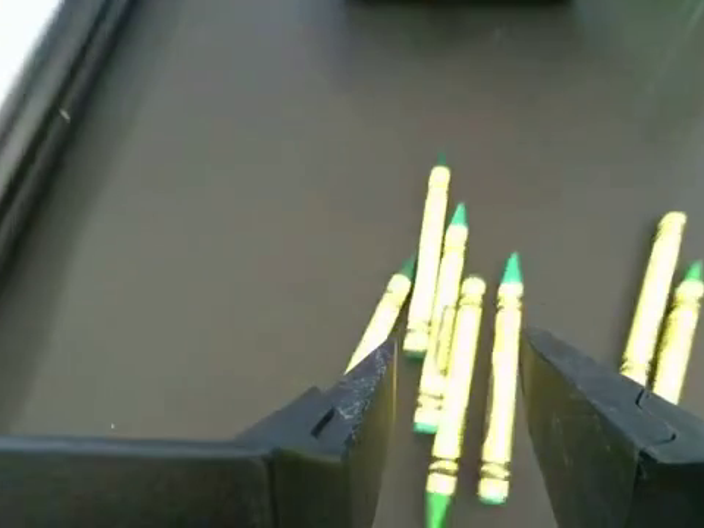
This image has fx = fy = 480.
The z-distance from the camera to the green-tipped crayons @ x=442, y=323 is 0.176 meters.
In the real scene, the spot at pixel x=415, y=305 and the green-tipped crayons @ x=442, y=323 are separated by 0.012 meters, point to point.
In this image, the depth of the spot at pixel x=145, y=289 is roughly 0.197 meters.
The spot at pixel x=522, y=96 appears at a camera distance of 0.221 meters.
In this photo, of the spot at pixel x=415, y=305 and the spot at pixel x=651, y=47, the more distant one is the spot at pixel x=651, y=47.
